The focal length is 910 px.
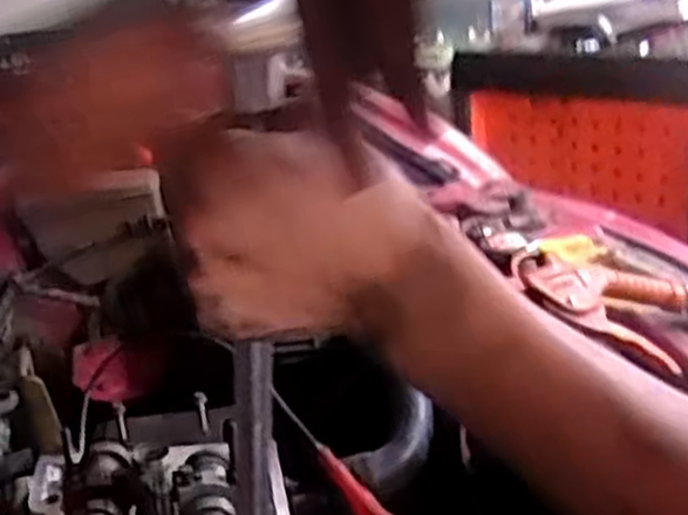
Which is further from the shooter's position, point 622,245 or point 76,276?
point 76,276

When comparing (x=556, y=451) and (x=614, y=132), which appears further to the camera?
(x=614, y=132)

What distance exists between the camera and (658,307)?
64.4 cm

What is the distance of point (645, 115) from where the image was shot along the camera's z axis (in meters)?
1.41

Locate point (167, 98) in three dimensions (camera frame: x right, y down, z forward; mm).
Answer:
(-234, -210, 1183)

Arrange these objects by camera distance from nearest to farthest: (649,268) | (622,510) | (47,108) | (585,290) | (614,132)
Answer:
1. (622,510)
2. (585,290)
3. (649,268)
4. (47,108)
5. (614,132)

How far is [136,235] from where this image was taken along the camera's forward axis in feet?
3.11

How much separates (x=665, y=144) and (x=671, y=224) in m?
0.15

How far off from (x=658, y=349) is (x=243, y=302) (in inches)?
13.71

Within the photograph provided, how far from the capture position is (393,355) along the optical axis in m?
0.34

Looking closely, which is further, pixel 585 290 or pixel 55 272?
pixel 55 272

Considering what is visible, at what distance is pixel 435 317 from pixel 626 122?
1182 mm

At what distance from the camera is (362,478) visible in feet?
2.12

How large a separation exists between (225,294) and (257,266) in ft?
0.06

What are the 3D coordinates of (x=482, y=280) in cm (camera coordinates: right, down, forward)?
(4.7, 0.8, 33.1)

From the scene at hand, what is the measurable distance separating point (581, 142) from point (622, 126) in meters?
0.10

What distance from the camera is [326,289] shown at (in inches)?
13.12

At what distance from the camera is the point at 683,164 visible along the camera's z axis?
1.46 metres

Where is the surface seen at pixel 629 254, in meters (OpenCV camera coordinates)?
(0.229, -0.002, 0.789)

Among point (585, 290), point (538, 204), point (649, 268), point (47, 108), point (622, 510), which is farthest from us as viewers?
point (47, 108)

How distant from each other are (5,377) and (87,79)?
1.343ft

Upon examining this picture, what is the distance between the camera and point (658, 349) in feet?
1.97

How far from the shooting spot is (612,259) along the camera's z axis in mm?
776
